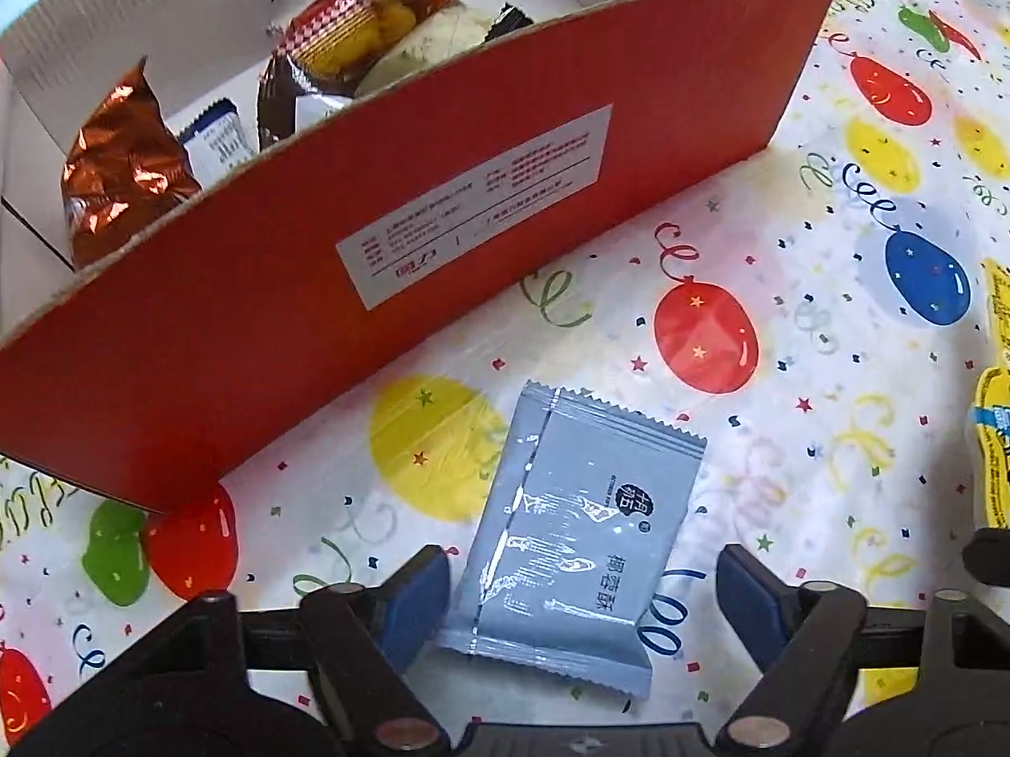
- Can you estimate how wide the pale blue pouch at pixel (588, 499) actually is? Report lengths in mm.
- Something like 53 millimetres.
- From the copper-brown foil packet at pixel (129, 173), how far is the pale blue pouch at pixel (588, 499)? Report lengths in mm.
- Straight line: 193 millimetres.
